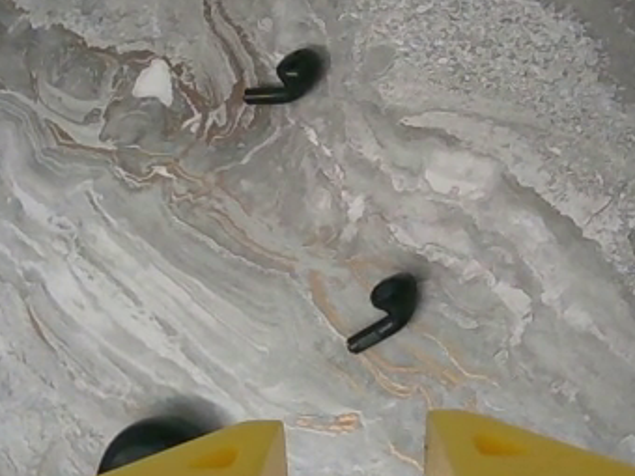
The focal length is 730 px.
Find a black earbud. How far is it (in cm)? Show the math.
Position in the image: (395, 297)
Endpoints: (368, 349), (408, 272)
Apparent size = √((408 − 368)² + (349 − 272)²) = 87 px
Real size ≈ 2.9 cm
Distance = focal length × real size ÷ apparent size = 730 × 2.9 ÷ 87 = 24.3 cm
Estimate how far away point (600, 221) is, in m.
0.21
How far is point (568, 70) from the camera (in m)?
0.23
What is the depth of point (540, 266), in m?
0.22
